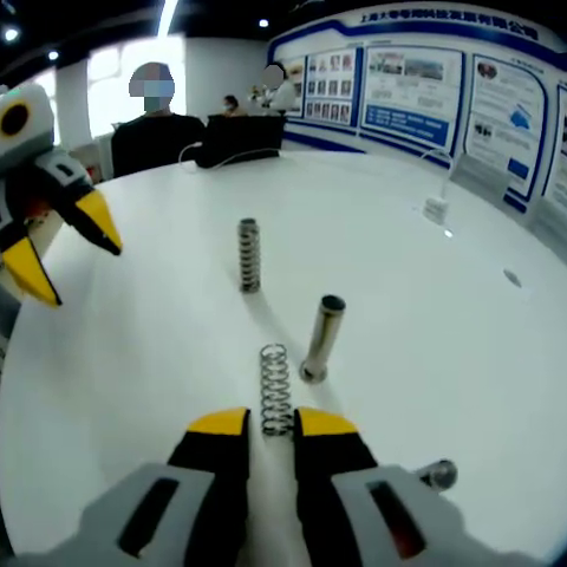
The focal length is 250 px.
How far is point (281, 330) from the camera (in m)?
0.166
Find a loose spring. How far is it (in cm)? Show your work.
Pixel: (272, 385)
Edges: (259, 390), (289, 389)
Size in pixels = sqrt((289 - 259)**2 + (390 - 389)**2) = 30 px
True size ~ 1.7 cm
Distance = focal length * true size / size in pixels = 250 * 1.7 / 30 = 14.2 cm
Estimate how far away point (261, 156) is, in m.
0.581
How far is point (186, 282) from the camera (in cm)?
20.1
